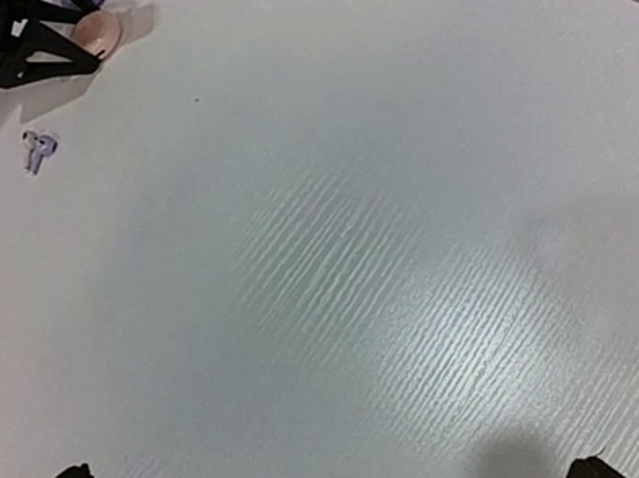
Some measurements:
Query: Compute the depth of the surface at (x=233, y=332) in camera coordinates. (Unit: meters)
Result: 0.307
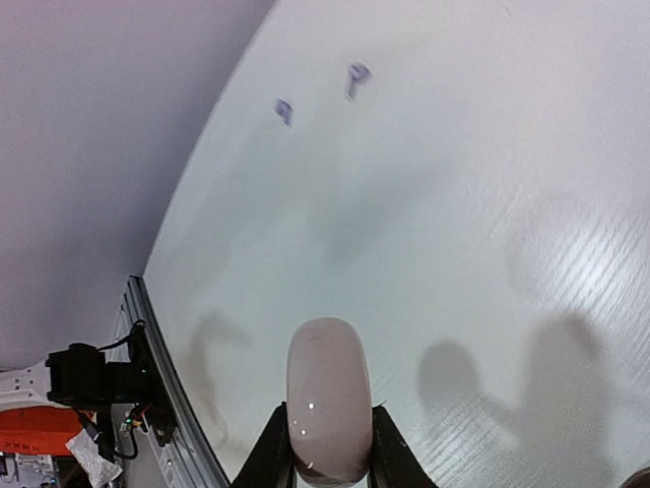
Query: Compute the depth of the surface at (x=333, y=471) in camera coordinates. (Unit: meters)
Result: 0.070
